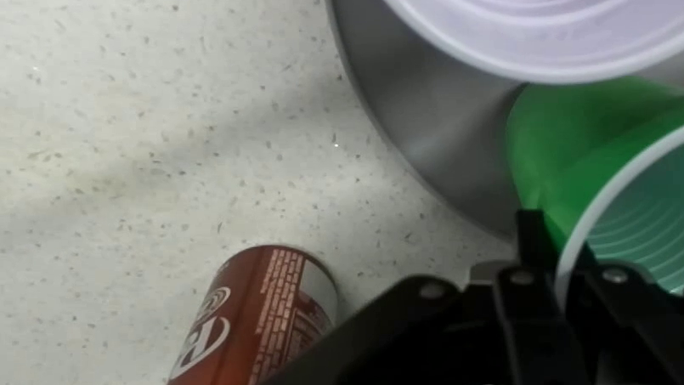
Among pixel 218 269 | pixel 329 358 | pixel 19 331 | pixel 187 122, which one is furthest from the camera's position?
pixel 19 331

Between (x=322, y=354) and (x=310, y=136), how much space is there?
164 millimetres

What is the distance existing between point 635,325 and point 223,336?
15.6 cm

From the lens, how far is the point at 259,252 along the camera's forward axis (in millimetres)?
271

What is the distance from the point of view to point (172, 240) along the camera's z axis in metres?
0.285

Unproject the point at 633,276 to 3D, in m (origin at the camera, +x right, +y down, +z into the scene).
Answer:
(0.060, 0.017, 0.121)

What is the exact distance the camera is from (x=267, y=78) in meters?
0.251

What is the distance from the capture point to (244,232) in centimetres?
28.1

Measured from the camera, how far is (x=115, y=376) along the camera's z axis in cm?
32.0

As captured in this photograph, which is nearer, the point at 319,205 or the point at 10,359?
the point at 319,205

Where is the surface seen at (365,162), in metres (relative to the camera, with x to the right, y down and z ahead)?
(0.010, -0.013, 0.263)

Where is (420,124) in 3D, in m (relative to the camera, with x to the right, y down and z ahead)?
(0.031, -0.027, 0.247)

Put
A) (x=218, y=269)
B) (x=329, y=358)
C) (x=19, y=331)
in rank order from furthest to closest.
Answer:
(x=19, y=331) → (x=218, y=269) → (x=329, y=358)

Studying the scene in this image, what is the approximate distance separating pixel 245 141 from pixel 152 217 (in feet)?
0.182

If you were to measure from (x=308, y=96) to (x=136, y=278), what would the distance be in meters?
0.118

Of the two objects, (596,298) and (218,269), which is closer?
(596,298)

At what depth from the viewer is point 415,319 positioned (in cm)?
11.2

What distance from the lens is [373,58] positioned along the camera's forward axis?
23.7cm

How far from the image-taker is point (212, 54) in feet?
0.816

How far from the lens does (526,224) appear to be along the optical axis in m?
0.155

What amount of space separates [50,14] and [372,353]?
0.671ft

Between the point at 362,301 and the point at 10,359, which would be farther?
the point at 10,359
